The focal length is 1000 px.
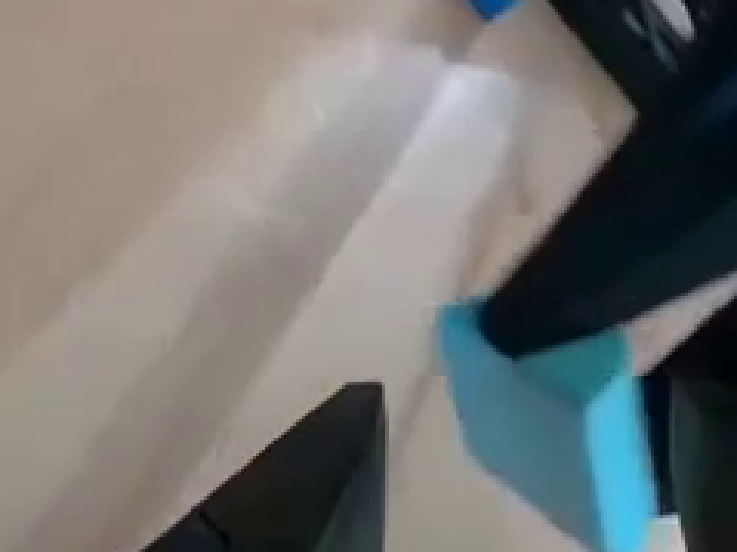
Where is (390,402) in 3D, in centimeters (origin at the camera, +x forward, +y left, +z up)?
(28.4, -0.7, -3.6)

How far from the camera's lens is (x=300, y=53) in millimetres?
328

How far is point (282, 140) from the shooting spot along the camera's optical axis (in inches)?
11.86

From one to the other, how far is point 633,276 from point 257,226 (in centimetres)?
15.9

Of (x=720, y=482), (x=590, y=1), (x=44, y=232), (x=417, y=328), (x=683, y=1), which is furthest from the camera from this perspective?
(x=683, y=1)

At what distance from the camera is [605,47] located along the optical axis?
49.6 centimetres

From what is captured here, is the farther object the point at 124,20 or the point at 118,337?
the point at 124,20

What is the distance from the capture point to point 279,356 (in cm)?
26.3

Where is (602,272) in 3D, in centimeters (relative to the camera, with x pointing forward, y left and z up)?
(13.6, -3.2, 0.0)

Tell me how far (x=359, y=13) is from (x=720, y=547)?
30.7 cm

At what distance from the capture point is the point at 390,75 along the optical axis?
36.1cm

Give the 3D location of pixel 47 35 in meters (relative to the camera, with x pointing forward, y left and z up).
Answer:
(0.255, 0.081, 0.061)

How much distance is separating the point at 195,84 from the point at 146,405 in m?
0.101

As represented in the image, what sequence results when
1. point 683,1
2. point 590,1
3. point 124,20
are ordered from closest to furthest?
point 124,20 → point 590,1 → point 683,1

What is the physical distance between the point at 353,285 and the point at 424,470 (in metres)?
0.057

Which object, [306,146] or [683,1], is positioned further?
[683,1]

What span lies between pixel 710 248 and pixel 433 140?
0.233 metres

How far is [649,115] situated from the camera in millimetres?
155

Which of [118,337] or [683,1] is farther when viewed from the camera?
[683,1]

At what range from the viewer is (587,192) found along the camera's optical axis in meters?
0.150

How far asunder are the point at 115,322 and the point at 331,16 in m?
0.162

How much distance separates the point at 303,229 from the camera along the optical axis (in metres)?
0.291

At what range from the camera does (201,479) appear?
229mm
